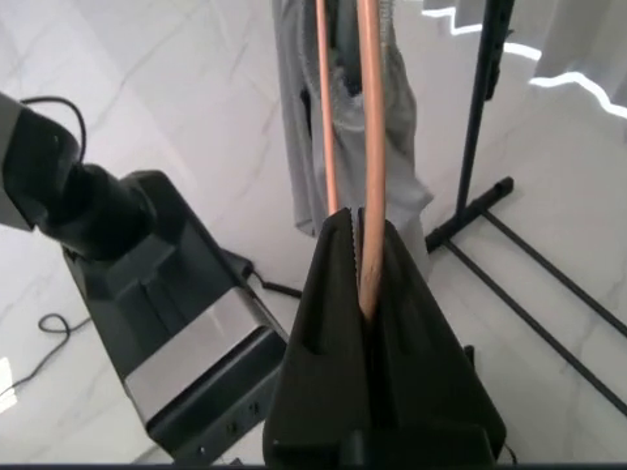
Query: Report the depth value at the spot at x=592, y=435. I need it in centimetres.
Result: 87 cm
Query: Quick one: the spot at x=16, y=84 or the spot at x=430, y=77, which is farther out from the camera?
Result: The spot at x=16, y=84
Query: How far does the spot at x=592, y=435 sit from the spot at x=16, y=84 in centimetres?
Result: 262 cm
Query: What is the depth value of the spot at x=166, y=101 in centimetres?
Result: 170 cm
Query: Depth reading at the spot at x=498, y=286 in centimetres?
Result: 107 cm
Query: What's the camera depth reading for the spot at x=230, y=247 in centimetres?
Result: 130 cm
